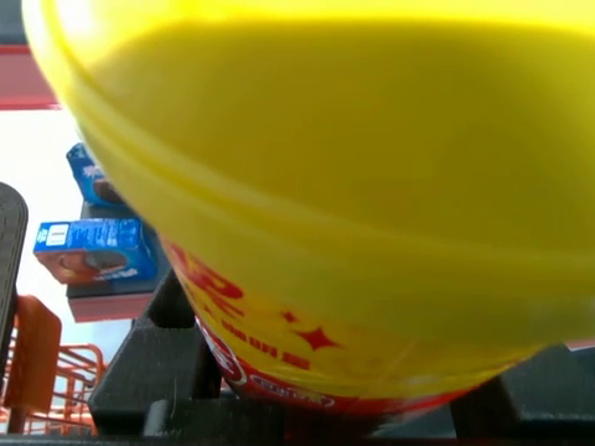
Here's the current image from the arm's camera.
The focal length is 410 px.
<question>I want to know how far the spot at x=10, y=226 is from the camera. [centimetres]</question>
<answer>22.4 cm</answer>
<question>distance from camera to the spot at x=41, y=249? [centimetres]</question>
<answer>45.2 cm</answer>
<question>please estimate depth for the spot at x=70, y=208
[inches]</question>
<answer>24.7 in</answer>
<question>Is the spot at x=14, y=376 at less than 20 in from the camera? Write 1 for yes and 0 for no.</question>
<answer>1</answer>
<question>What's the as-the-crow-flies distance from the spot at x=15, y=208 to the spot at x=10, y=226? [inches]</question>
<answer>0.4 in</answer>
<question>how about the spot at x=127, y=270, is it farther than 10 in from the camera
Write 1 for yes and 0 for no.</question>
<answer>1</answer>
